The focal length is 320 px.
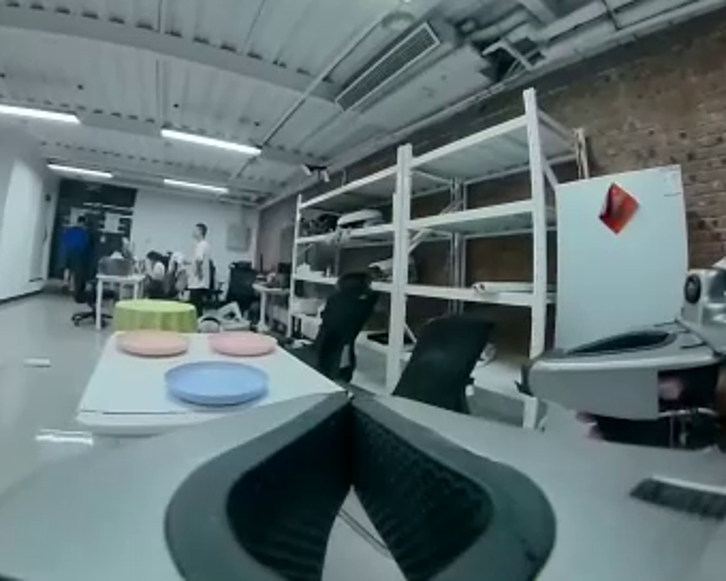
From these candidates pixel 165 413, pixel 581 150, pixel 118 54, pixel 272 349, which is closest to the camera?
pixel 165 413

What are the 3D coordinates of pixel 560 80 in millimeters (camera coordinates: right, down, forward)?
(1381, -1382, 1712)

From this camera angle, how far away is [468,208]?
2441 millimetres

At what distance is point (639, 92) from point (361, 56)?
2.12 metres

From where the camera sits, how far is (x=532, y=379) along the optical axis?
0.17 meters

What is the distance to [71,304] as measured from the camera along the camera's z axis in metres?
4.79

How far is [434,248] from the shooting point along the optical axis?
9.109 ft

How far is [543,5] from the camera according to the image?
1.31m

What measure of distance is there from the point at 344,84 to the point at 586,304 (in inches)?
110.17

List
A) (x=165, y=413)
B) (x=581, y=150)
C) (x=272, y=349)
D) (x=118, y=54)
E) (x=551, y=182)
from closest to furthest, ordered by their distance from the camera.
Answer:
(x=165, y=413)
(x=272, y=349)
(x=551, y=182)
(x=581, y=150)
(x=118, y=54)

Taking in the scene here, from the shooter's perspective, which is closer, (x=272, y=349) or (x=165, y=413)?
(x=165, y=413)

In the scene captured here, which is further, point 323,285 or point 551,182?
point 323,285

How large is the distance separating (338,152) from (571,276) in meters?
4.15

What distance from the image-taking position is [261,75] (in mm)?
2330

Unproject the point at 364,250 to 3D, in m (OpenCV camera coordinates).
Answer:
(0.013, -0.452, 3.697)

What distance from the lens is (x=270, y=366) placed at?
3.306 feet

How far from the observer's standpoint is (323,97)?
8.829 feet

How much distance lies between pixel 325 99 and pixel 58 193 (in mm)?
6159

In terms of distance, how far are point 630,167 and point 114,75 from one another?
4.59m

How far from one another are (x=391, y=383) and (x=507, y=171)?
1.69 meters

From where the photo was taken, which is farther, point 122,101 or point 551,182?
point 122,101

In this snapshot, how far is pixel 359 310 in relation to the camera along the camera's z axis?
225.0cm

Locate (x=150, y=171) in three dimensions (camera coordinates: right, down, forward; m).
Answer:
(-3.913, -2.049, 4.967)
